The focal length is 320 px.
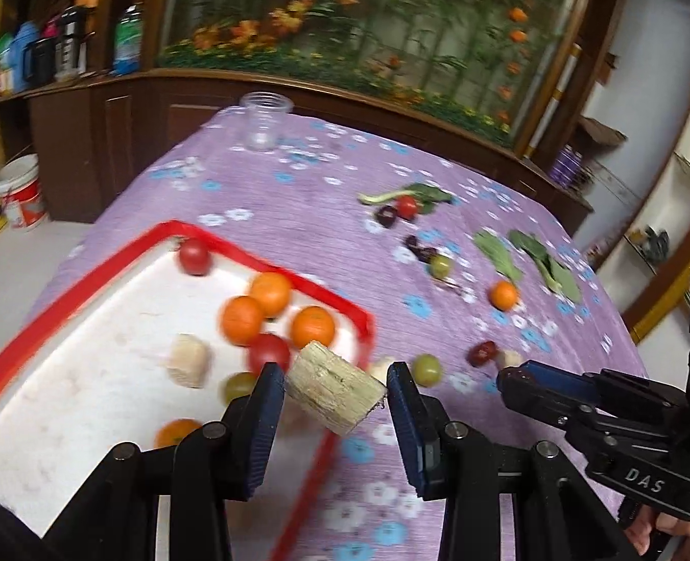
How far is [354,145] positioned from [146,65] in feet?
3.61

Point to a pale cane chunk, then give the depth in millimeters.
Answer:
(334,393), 107 millimeters

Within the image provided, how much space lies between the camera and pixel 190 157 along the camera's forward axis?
1.217 feet

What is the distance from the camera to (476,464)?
62 millimetres

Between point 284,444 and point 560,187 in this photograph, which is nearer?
point 284,444

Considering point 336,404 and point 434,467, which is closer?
point 434,467

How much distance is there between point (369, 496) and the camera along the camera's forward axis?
0.17 meters

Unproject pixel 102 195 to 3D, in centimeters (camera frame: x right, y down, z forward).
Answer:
(-112.9, -41.1, 111.5)

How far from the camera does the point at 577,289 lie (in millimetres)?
470

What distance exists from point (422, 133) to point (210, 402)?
4.505 feet

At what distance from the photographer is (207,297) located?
0.23 m

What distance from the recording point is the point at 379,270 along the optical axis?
12.79 inches

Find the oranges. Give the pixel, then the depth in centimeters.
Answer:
(274, 306), 22.3 centimeters

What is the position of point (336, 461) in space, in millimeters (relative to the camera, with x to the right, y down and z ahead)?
(-5, 115, 177)

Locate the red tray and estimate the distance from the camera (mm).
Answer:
[84, 294], 170 mm

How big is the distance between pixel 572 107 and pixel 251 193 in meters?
1.77

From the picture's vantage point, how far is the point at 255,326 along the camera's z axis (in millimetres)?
201

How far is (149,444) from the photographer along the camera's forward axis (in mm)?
138

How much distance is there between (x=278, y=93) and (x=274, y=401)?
1.28 m
